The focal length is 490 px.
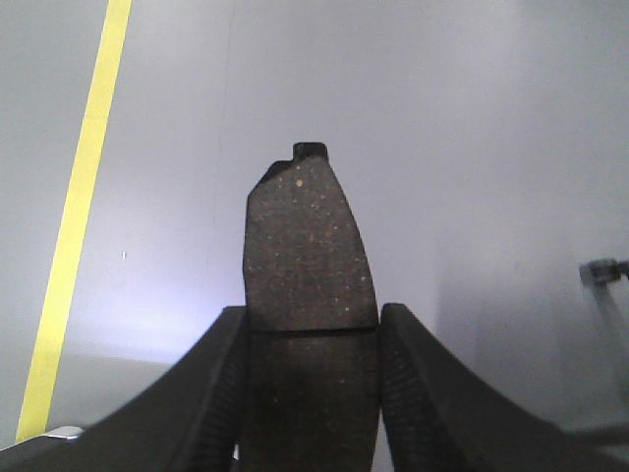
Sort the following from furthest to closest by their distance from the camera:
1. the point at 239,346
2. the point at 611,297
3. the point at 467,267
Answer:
1. the point at 611,297
2. the point at 467,267
3. the point at 239,346

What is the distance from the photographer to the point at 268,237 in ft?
0.404

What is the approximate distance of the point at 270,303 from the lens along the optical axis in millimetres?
119

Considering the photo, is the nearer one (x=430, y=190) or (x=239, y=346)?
(x=239, y=346)

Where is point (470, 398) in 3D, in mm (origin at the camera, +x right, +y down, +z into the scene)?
(27, 31, 85)

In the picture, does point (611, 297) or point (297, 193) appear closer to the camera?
point (297, 193)

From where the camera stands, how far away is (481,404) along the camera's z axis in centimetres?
8.4

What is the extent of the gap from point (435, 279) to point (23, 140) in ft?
3.358

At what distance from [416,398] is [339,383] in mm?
27

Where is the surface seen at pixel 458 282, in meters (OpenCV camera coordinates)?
(0.329, 0.142, 1.132)

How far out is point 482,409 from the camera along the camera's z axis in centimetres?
8.2

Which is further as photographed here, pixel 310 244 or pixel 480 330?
pixel 480 330

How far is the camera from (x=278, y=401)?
11.3cm

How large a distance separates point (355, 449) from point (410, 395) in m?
0.027

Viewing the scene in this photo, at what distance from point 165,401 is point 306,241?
0.175 feet

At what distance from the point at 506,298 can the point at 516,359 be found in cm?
23.9

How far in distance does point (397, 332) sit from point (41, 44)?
1.434 metres

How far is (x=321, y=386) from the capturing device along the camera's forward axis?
0.376ft

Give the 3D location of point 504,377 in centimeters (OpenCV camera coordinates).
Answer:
(47.0, 38.9, 123.0)

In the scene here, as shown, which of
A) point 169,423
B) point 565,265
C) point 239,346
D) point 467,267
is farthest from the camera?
point 565,265

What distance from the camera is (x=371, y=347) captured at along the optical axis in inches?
4.60

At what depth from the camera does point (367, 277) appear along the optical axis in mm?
122

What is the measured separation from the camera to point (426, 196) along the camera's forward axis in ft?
3.732
